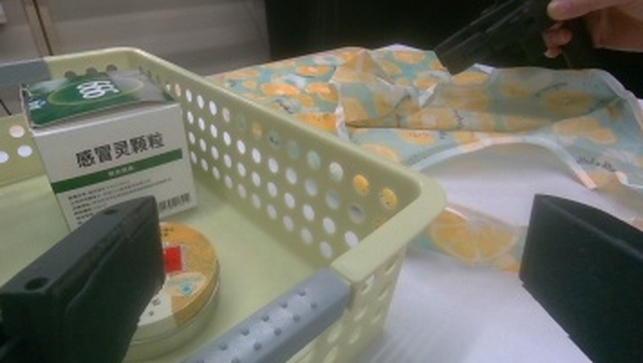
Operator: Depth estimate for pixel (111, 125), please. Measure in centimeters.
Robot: Approx. 20.4 centimeters
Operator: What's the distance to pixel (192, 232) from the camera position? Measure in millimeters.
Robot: Approx. 207 millimeters
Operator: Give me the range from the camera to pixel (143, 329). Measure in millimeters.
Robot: Approx. 158 millimeters
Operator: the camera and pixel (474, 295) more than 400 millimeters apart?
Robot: Nope
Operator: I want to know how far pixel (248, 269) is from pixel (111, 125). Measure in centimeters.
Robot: Approx. 10.8 centimeters
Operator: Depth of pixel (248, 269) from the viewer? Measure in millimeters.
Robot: Approx. 219 millimeters
